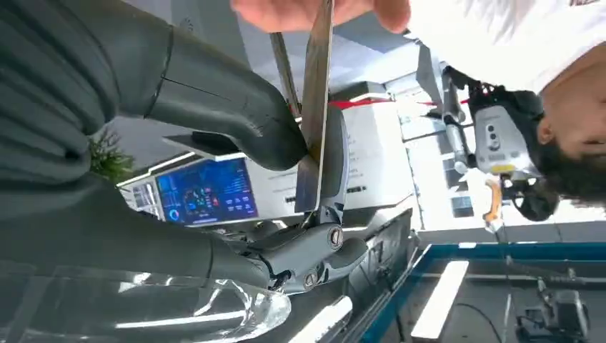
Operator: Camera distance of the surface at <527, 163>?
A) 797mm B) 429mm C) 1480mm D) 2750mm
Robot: C
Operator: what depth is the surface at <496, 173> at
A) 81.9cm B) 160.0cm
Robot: B
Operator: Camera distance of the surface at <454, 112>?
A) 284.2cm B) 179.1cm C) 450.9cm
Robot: B
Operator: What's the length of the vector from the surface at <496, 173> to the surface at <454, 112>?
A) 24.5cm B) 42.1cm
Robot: B
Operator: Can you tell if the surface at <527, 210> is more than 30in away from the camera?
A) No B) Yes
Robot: B
